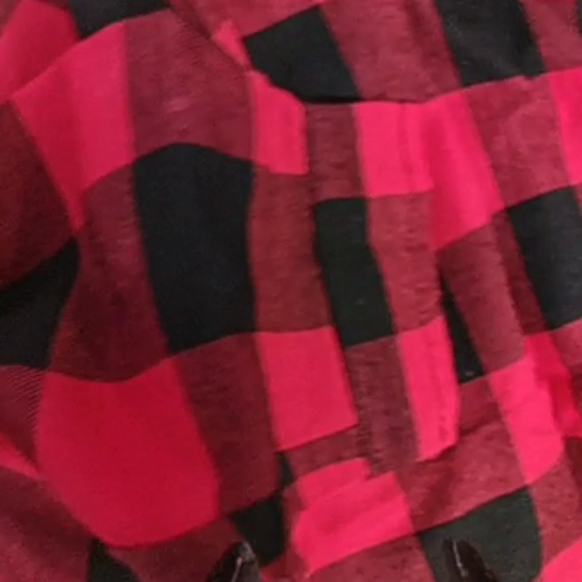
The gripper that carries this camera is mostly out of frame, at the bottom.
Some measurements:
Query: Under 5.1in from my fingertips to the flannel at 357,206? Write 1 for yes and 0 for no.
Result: 1
